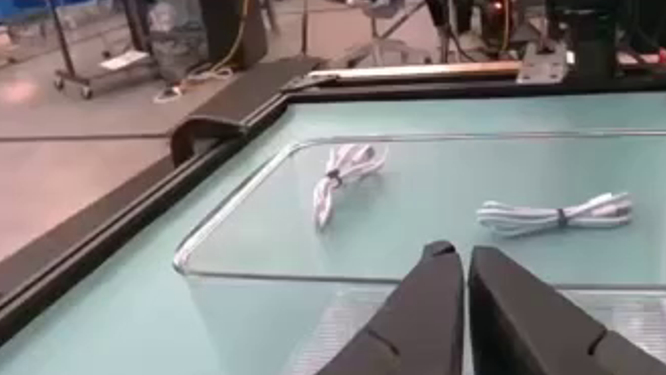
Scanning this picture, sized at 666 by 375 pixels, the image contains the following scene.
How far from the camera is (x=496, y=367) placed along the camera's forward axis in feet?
0.273

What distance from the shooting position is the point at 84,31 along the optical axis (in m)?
4.902

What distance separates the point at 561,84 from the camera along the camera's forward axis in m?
0.759

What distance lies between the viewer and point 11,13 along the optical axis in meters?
5.003

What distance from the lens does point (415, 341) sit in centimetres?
7.0
